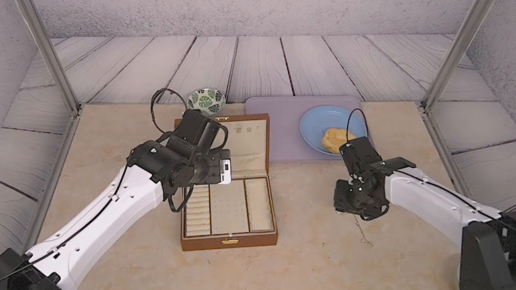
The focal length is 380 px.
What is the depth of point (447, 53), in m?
1.12
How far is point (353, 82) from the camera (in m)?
1.21
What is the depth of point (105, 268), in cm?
89.1
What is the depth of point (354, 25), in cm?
104.9
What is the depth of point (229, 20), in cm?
104.2
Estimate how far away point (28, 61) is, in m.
1.02
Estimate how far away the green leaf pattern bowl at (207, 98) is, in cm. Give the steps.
Real span ≈ 11.7 cm
Opposite edges: (190, 92), (224, 105)
Span in pixels = √((224 - 190)² + (105 - 92)²) = 36 px
Depth = focal length × real span / span in pixels = 380 × 11.7 / 36 = 123.5 cm
